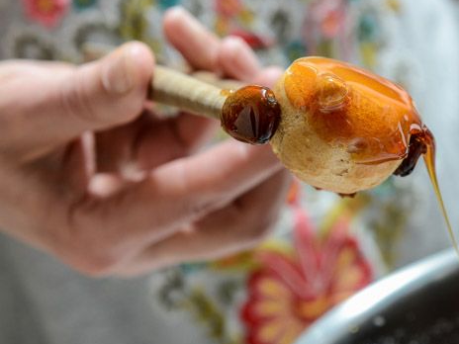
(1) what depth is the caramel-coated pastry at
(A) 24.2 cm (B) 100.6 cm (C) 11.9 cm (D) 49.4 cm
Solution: (D)
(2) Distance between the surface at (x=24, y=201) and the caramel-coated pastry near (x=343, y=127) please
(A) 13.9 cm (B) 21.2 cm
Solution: (B)
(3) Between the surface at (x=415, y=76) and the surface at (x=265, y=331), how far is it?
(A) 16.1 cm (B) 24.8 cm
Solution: (A)
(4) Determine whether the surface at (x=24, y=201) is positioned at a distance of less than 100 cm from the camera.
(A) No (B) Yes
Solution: (B)
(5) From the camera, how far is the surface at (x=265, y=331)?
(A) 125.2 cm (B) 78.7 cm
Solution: (B)
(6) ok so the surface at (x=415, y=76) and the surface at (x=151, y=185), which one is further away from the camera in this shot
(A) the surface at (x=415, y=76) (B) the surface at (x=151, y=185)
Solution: (A)
